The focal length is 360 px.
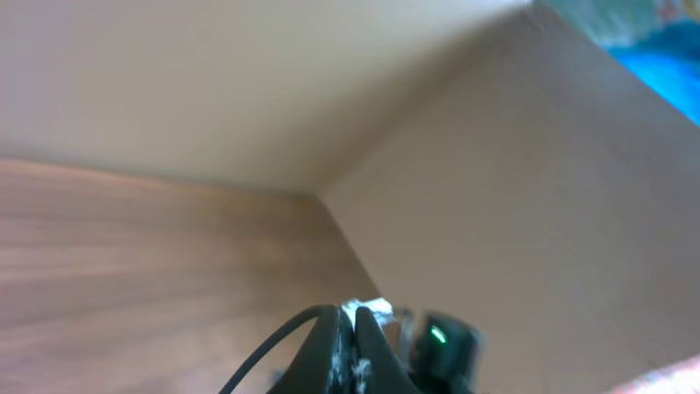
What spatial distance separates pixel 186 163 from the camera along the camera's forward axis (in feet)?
2.114

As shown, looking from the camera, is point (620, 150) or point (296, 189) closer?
point (620, 150)

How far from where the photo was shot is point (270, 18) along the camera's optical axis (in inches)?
19.38

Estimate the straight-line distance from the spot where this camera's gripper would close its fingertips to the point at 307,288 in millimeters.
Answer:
675

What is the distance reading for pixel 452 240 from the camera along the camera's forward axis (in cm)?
87.2

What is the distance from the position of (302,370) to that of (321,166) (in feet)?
2.830

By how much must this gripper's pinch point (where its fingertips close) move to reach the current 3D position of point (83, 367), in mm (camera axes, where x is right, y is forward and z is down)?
(-279, 272, 143)

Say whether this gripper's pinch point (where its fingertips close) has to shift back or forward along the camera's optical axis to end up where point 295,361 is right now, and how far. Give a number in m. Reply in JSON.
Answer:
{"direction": "back", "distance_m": 0.031}

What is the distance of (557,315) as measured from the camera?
2.424 ft

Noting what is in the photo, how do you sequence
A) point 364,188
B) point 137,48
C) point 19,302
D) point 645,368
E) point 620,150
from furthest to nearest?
point 364,188, point 620,150, point 645,368, point 137,48, point 19,302

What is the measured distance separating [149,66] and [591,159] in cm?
82.4

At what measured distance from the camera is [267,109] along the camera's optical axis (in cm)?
64.2

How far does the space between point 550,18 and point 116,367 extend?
103.6 centimetres

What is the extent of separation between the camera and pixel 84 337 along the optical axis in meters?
0.385

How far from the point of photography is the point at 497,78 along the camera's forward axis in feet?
2.817

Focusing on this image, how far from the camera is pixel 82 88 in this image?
43.7 cm

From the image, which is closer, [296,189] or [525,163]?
[525,163]

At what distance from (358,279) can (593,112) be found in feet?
2.168

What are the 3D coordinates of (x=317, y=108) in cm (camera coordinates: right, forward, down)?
(-6.6, 71.5, -17.9)

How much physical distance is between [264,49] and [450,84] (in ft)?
1.706

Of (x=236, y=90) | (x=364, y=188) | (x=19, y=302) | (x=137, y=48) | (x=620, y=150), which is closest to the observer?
(x=19, y=302)

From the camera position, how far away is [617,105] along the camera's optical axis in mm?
729

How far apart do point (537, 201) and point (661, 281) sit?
256mm

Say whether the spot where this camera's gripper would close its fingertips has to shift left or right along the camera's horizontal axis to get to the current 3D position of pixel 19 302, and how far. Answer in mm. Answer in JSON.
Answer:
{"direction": "left", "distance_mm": 341}

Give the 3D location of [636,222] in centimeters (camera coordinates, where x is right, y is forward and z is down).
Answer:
(55.8, 68.6, 4.8)

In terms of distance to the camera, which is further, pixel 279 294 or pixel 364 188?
pixel 364 188

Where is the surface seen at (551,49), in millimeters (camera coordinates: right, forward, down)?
(462, 807, -340)
